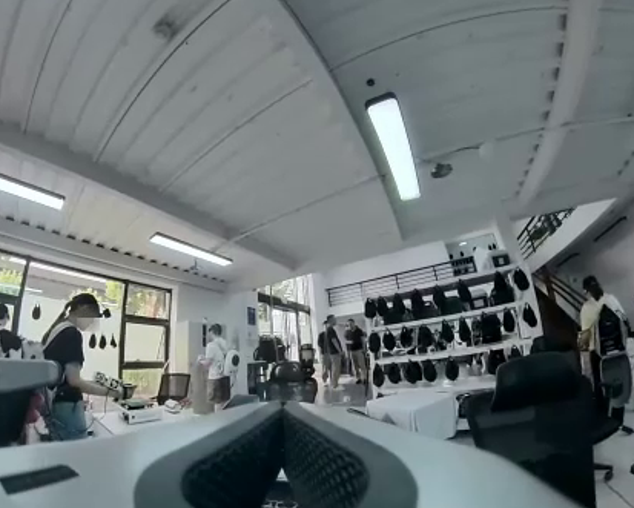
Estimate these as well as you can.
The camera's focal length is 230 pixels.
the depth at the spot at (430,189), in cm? That's 274.6 cm.
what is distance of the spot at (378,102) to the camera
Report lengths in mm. 1311 mm, roughly.
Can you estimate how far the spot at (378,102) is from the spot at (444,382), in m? About 2.809 m.
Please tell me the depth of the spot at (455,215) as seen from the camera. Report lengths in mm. Close to 3345 mm.
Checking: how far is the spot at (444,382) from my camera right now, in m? The depth is 2.306 m.
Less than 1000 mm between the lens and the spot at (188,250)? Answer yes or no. No
